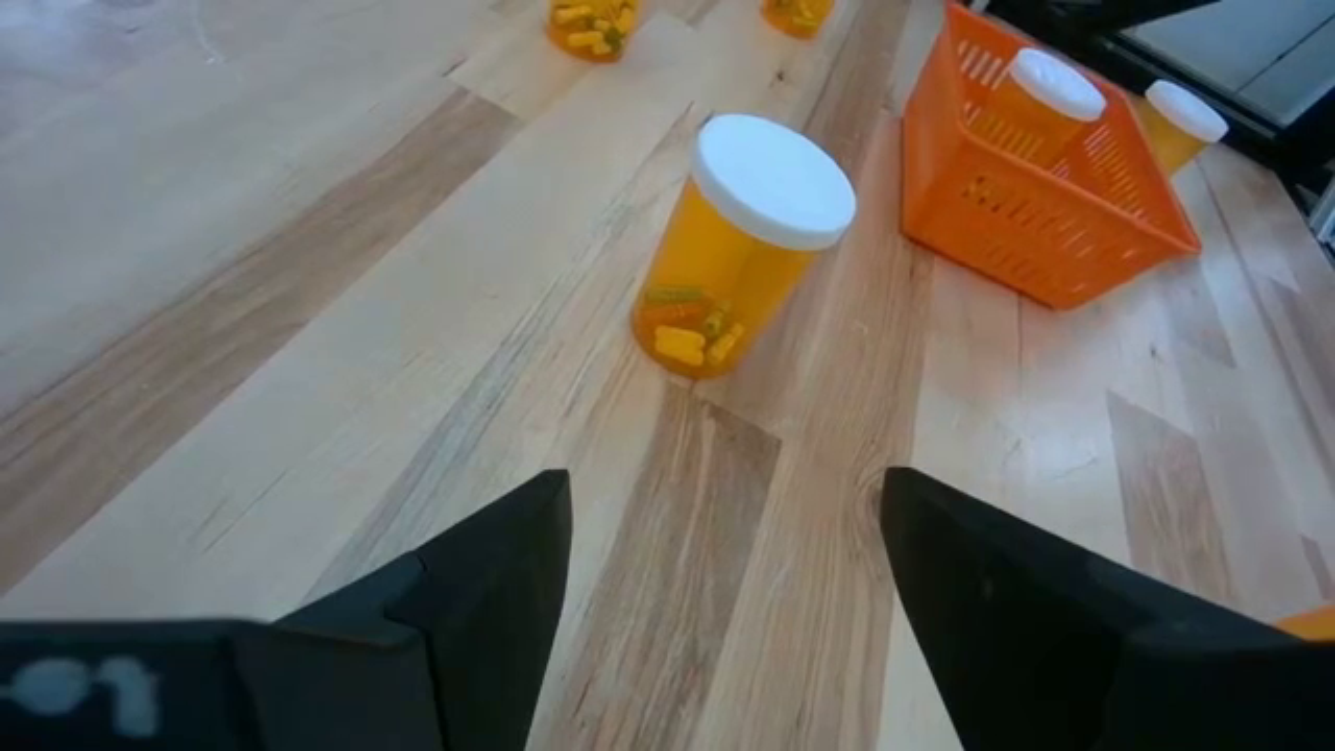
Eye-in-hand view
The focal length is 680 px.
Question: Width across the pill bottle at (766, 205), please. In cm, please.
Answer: 3.9 cm.

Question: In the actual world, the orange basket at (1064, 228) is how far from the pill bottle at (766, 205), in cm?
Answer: 18.8 cm.

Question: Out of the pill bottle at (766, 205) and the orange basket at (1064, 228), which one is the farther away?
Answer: The orange basket.

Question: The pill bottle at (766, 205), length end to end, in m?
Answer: 0.076 m.

